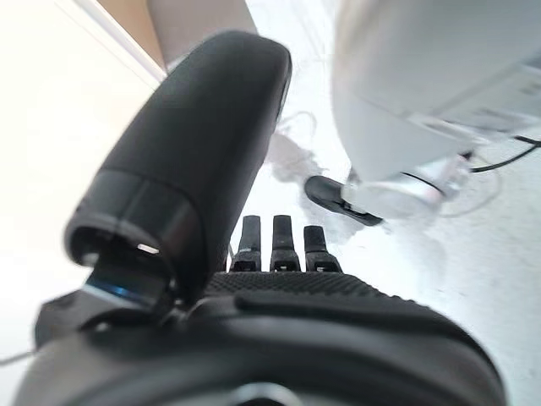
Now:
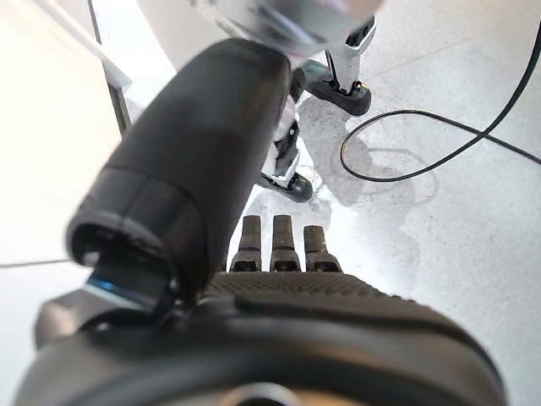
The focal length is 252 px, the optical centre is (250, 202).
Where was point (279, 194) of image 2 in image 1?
[350, 218]
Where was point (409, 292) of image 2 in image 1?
[500, 317]
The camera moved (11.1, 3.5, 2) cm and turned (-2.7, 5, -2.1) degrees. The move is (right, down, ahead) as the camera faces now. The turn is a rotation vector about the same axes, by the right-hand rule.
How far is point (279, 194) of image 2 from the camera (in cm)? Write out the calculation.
In image 1: (350, 218)
Lens distortion: small
With the camera's turn undone = (350, 218) rotated by (2.7, -5, 2.1) degrees = (325, 209)
Shift in x = 325 - 279 = 46 px
Pixels from centre = 325 - 250 = 75 px
Depth = (focal length * move right - pixels from centre * move ahead) / shift = (252 * 11.1 - 75 * 2) / 46 = (2797.2 - 150) / 46 = 2647.2 / 46 = 57.5 cm
